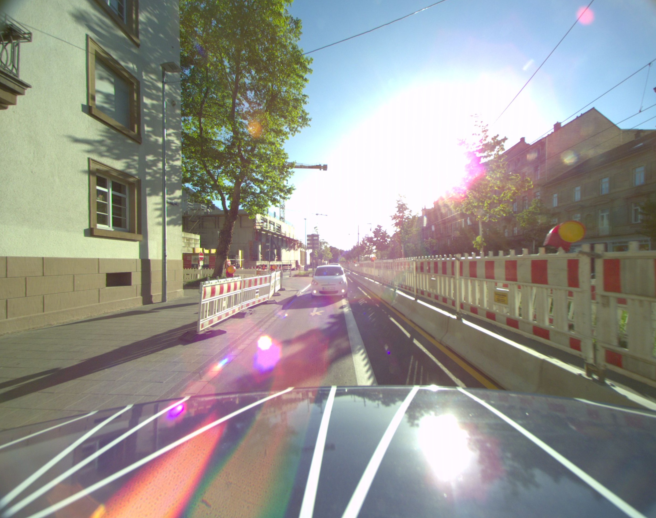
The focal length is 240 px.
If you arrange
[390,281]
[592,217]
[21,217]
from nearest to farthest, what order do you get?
[21,217]
[390,281]
[592,217]

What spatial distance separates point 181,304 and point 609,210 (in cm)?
3986

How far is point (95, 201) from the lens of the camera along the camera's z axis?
7067 mm

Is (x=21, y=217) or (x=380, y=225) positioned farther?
(x=380, y=225)

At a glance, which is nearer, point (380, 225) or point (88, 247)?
point (88, 247)

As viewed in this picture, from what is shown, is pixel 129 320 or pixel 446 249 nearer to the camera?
pixel 129 320

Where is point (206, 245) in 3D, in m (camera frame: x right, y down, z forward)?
(-21.78, -2.44, 44.56)

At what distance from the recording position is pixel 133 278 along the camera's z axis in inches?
311

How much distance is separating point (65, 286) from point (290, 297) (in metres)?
7.24

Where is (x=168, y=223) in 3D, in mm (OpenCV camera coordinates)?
(-6110, -1357, 9606)

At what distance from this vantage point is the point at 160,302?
8757mm

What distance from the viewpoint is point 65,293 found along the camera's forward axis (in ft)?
19.6

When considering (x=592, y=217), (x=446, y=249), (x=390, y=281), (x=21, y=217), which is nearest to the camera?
(x=21, y=217)

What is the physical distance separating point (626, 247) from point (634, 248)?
0.62 meters

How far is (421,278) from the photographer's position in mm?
5793

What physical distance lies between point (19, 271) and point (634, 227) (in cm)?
4087

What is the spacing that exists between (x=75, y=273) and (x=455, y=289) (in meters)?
8.69

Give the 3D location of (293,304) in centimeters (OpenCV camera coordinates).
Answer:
(-141, 190, 1006)

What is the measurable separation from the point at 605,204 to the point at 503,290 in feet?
120

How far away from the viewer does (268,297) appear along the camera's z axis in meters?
9.02

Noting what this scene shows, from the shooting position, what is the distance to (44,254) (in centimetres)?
563

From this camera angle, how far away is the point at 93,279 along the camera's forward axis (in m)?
6.65

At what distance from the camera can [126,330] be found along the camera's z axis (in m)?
5.85
